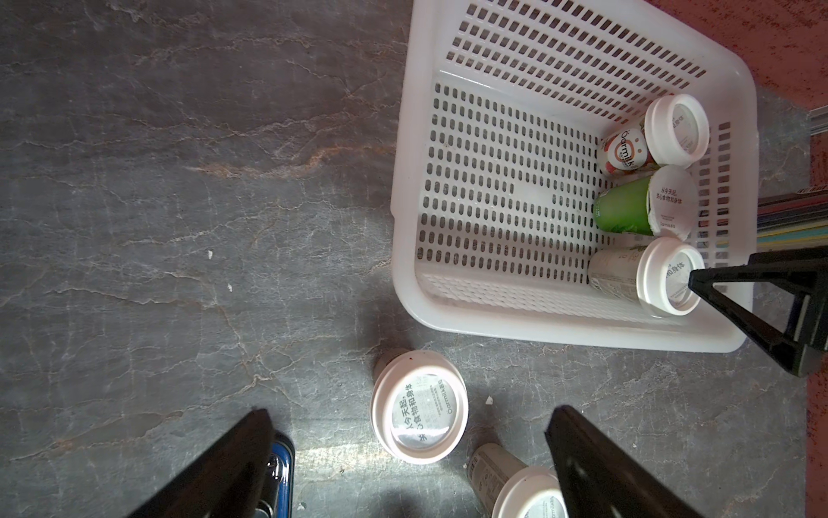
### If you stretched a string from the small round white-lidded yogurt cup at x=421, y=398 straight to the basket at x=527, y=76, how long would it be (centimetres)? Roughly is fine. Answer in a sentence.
The small round white-lidded yogurt cup at x=421, y=398 and the basket at x=527, y=76 sit about 31 centimeters from each other.

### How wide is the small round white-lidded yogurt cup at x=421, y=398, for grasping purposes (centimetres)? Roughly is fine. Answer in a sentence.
The small round white-lidded yogurt cup at x=421, y=398 is roughly 7 centimeters across.

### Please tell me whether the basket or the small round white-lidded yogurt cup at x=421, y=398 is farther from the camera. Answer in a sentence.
Measured from the camera, the farther of the basket and the small round white-lidded yogurt cup at x=421, y=398 is the basket.

